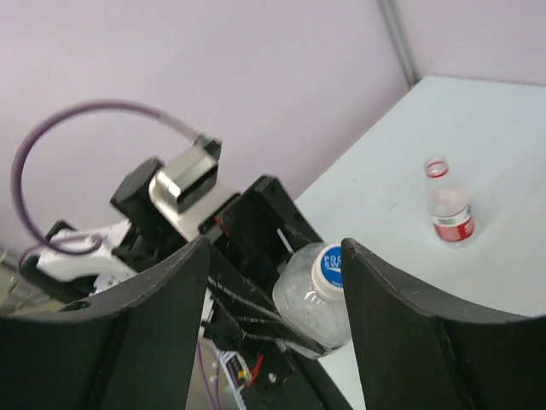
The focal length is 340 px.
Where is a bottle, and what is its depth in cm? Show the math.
Location: (450, 209)
Edge pixels: (427, 204), (467, 195)
Size in the image = √((467 - 427)² + (204 - 195)²) = 41 px
Real size ≈ 5.9 cm
Distance = focal length · real size / size in the image = 340 · 5.9 / 41 = 48.9 cm
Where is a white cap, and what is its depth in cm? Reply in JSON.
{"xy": [327, 281], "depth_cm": 18.7}
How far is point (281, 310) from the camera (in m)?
0.230
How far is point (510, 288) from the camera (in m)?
0.475
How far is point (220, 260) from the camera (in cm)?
25.2
